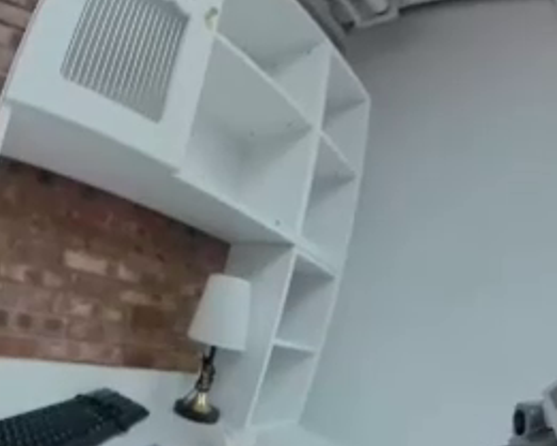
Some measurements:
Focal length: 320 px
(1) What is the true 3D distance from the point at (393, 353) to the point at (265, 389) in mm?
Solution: Around 468 millimetres
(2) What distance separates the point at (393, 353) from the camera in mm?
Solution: Around 1125 millimetres
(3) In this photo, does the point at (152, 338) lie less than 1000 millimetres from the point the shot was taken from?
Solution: Yes
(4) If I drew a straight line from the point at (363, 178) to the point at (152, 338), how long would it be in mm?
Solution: Around 1063 millimetres
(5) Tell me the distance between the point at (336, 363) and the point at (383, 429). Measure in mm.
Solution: Around 283 millimetres
